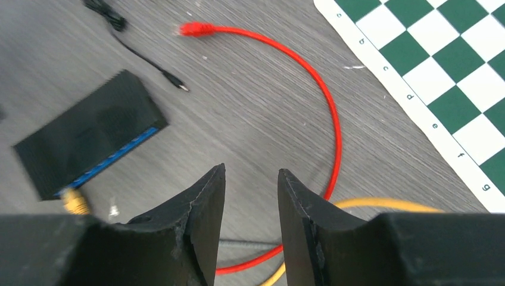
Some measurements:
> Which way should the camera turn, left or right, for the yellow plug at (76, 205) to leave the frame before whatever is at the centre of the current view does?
right
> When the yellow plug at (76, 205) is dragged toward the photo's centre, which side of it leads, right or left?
right
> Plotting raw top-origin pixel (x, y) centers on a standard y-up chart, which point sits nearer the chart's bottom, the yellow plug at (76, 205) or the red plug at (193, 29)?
the red plug
